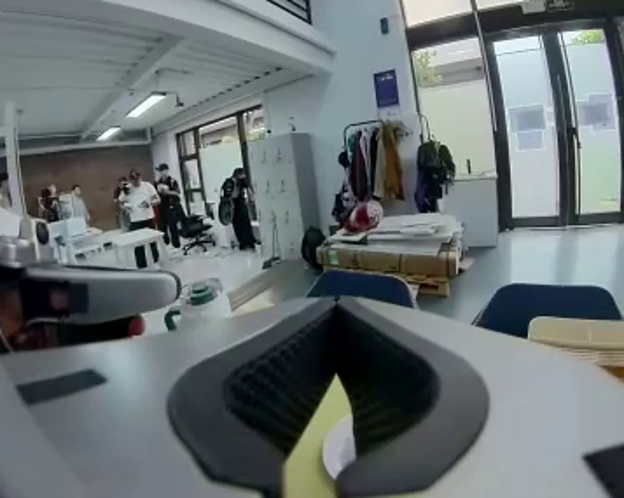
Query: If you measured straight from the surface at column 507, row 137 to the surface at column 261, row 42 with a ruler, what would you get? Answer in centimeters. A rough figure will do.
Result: 300 cm
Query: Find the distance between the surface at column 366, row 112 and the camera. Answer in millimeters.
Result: 3021 mm
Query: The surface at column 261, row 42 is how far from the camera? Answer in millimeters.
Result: 2055 mm
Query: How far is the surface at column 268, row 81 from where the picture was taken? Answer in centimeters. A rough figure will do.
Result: 361 cm
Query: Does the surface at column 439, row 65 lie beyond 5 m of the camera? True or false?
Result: false
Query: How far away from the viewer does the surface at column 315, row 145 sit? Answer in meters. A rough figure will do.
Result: 3.66 m
